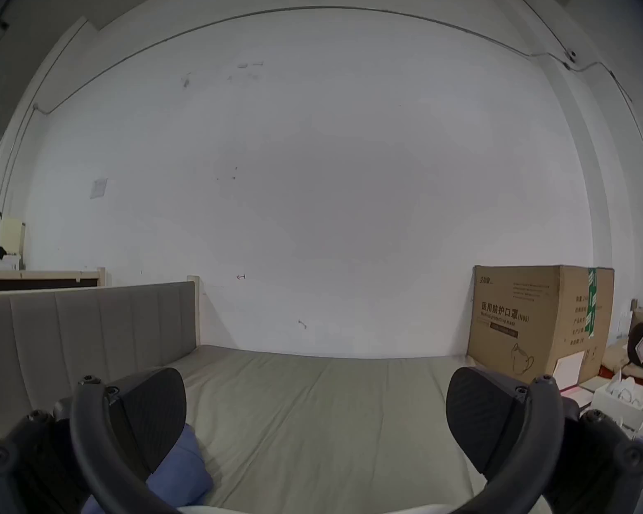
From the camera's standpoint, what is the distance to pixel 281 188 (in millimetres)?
1192

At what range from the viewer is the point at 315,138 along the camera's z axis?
120.1 cm

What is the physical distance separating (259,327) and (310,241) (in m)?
0.520

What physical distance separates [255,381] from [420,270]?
929 mm

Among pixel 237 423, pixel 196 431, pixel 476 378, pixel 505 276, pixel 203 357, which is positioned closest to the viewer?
pixel 476 378

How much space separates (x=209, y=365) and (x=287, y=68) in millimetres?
1810

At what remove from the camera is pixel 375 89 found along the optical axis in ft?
3.960

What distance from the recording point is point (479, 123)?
45.32 inches

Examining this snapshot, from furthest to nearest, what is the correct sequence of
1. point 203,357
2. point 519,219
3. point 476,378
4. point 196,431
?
point 519,219, point 203,357, point 196,431, point 476,378

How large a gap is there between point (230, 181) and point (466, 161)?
1381mm

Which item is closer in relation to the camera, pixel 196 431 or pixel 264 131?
pixel 196 431

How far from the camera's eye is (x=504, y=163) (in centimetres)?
113.1

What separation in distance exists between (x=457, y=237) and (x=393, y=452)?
1076 mm

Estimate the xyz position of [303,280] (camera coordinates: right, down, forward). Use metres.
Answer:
(-0.089, 0.116, 1.161)

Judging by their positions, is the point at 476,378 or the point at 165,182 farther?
the point at 165,182

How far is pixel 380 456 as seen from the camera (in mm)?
415

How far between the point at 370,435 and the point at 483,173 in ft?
4.709

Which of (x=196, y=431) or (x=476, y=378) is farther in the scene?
(x=196, y=431)

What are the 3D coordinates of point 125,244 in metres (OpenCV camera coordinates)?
(-1.320, -0.094, 1.220)

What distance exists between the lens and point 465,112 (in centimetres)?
116.2

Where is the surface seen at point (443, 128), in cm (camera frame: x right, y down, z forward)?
(74.6, -77.9, 117.0)

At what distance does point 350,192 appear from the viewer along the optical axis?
1.176 metres

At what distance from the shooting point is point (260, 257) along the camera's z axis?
1.177 meters
